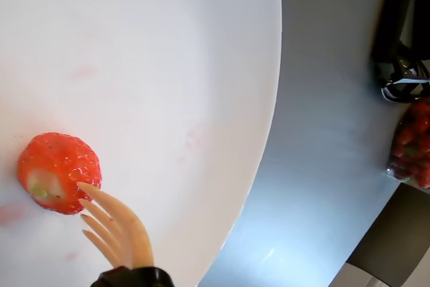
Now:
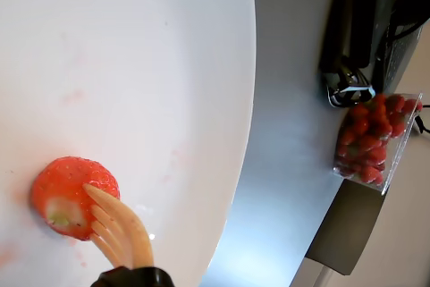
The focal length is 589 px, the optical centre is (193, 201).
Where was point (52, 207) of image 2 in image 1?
moved
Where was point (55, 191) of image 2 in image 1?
moved
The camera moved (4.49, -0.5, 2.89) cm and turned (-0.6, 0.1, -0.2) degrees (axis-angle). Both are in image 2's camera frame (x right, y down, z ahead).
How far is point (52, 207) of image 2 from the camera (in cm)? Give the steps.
In image 1: it moved, so can't triangulate
Depth by eye ≈ 19.7 cm
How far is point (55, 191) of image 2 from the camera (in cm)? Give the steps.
In image 1: it moved, so can't triangulate
Depth by eye ≈ 19.6 cm
